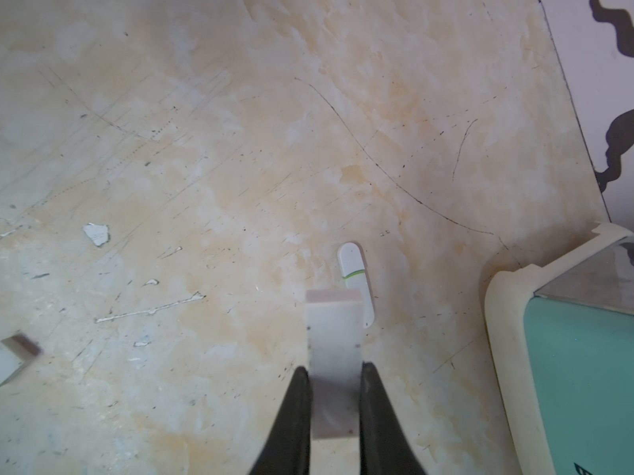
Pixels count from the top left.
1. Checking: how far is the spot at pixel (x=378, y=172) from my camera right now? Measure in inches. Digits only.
8.3
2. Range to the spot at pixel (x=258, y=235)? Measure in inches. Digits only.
7.3
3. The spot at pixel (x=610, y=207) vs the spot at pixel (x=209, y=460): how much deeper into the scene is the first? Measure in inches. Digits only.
4.9
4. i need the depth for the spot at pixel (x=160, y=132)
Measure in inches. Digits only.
6.8
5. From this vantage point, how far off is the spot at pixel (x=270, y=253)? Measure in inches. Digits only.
7.4
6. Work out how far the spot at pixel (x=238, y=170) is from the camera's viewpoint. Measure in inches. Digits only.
7.2
